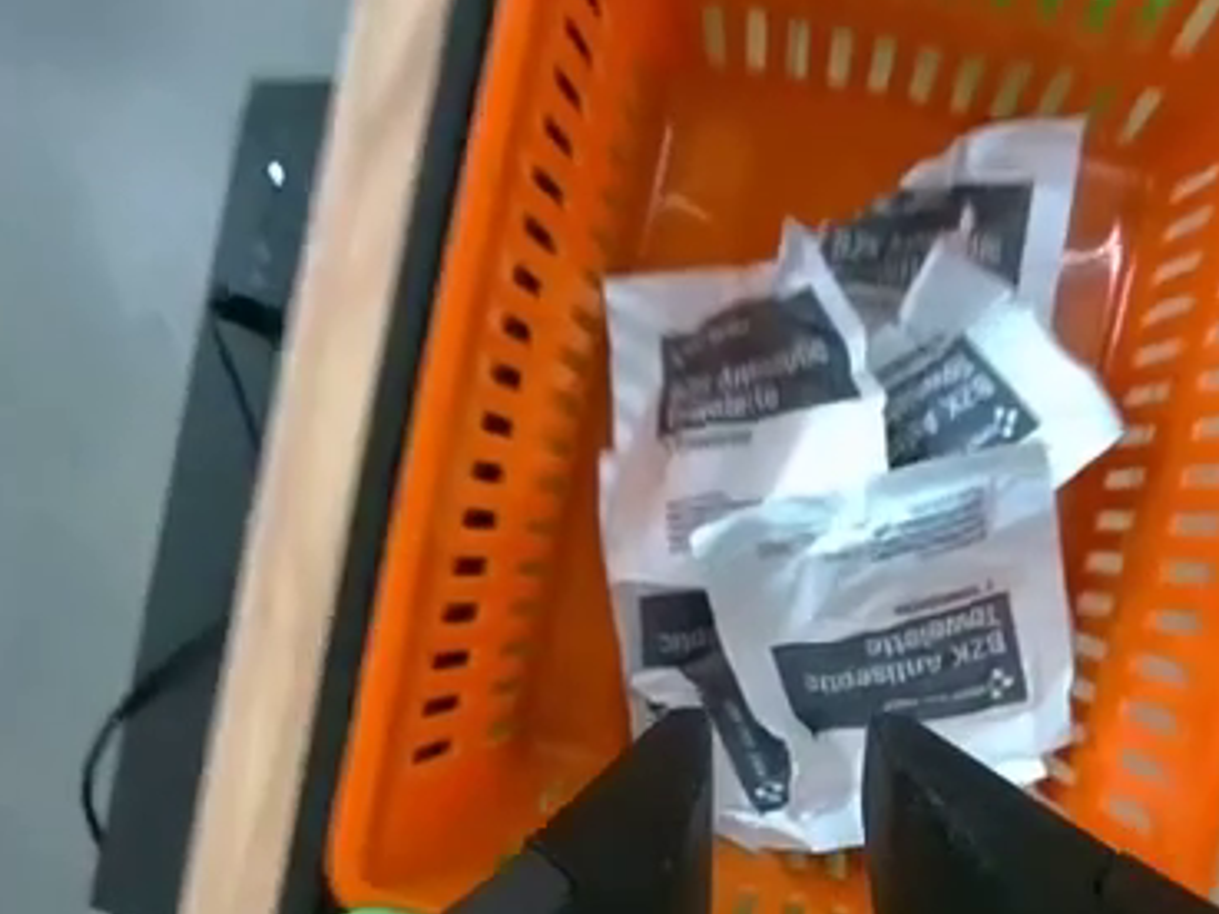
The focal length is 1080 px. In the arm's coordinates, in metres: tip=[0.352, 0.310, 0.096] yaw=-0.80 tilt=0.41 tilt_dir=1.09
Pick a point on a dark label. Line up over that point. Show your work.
Dark label: pixel (929, 670)
Where the gripper would land: (829, 721)
Gap right in the picture ≈ 0.015 m
Gap up in the picture ≈ 0.007 m
Picture right, in the arm's axes = (cos(yaw), sin(yaw)) = (cos(-0.80), sin(-0.80)) = (0.697, -0.717)
Picture up, in the arm's axes = (-sin(yaw), cos(yaw)) = (0.717, 0.697)
Move = gap right × picture right + gap up × picture up = 0.015 × (0.697, -0.717) + 0.007 × (0.717, 0.697) = (0.015, -0.006) m
Target = tip + move = (0.352, 0.310) + (0.015, -0.006) = (0.367, 0.304) m
Length of the move = √(0.015² + (-0.006)²) = 0.016 m
Lined up before the move (within 0.02 m)? 0.016 < 0.02, so yes
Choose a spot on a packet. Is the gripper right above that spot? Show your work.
Packet: pixel (886, 587)
Where the gripper would land: (829, 721)
Gap right in the picture ≈ 0.009 m
Gap up in the picture ≈ 0.021 m
Picture right, in the arm's axes = (cos(yaw), sin(yaw)) = (cos(-0.80), sin(-0.80)) = (0.697, -0.717)
Picture up, in the arm's axes = (-sin(yaw), cos(yaw)) = (0.717, 0.697)
Move = gap right × picture right + gap up × picture up = 0.009 × (0.697, -0.717) + 0.021 × (0.717, 0.697) = (0.021, 0.008) m
Target = tip + move = (0.352, 0.310) + (0.021, 0.008) = (0.373, 0.318) m
Length of the move = √(0.021² + 0.008²) = 0.022 m
Lined up (within 0.02 m)? 0.022 ≥ 0.02, so no
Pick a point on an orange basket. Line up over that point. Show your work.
Orange basket: pixel (700, 107)
Where the gripper would land: (829, 721)
Gap right in the picture ≈ -0.021 m
Gap up in the picture ≈ 0.103 m
Picture right, in the arm's axes = (cos(yaw), sin(yaw)) = (cos(-0.80), sin(-0.80)) = (0.697, -0.717)
Picture up, in the arm's axes = (-sin(yaw), cos(yaw)) = (0.717, 0.697)
Move = gap right × picture right + gap up × picture up = -0.021 × (0.697, -0.717) + 0.103 × (0.717, 0.697) = (0.059, 0.087) m
Target = tip + move = (0.352, 0.310) + (0.059, 0.087) = (0.411, 0.397) m
Length of the move = √(0.059² + 0.087²) = 0.105 m
Lined up before the move (within 0.02 m)? 0.105 ≥ 0.02, so no
